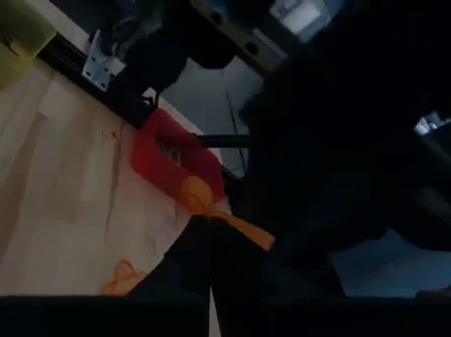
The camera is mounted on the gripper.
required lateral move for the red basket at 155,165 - Left.
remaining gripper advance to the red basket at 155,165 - 414 millimeters.
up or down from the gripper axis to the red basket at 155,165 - Down.
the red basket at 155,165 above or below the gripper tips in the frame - Above.
